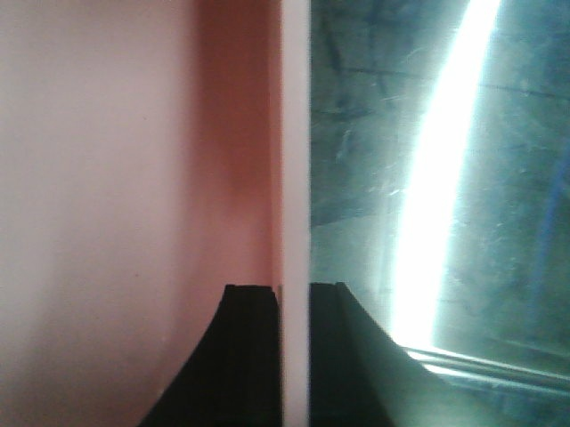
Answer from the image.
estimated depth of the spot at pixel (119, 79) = 0.171 m
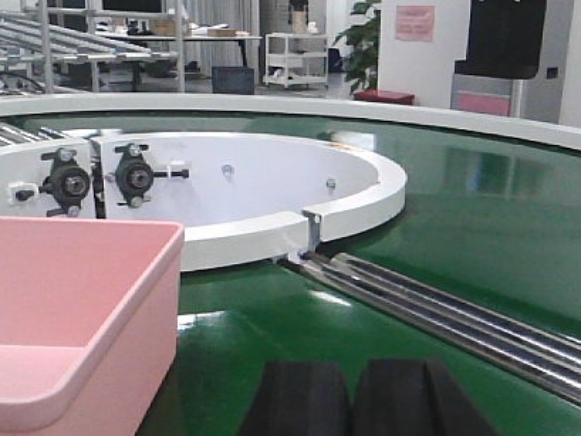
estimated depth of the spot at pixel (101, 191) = 1.145 m
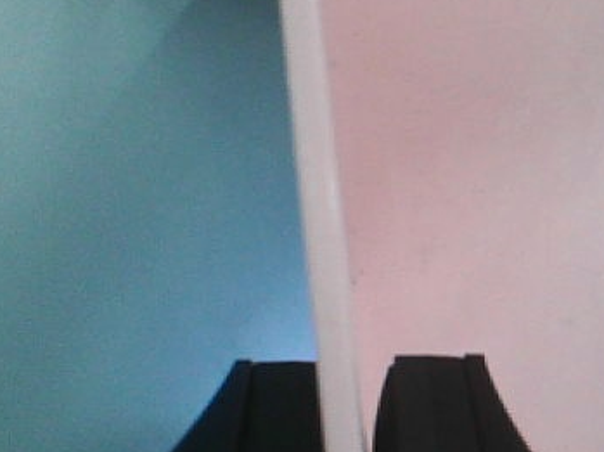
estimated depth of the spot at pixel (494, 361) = 0.194 m
